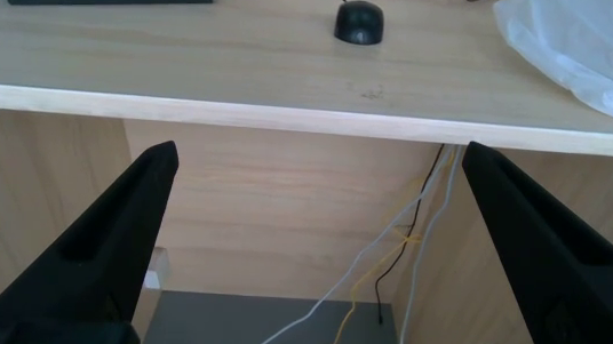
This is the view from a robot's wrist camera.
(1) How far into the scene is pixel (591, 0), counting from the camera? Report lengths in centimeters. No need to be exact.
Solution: 29 cm
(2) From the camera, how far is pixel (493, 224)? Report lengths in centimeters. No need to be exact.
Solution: 11 cm
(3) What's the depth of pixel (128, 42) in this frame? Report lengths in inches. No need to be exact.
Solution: 13 in
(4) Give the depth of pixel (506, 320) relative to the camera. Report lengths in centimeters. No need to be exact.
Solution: 61 cm
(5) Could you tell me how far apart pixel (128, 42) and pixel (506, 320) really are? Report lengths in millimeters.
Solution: 666 mm
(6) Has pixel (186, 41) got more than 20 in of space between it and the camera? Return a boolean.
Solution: false
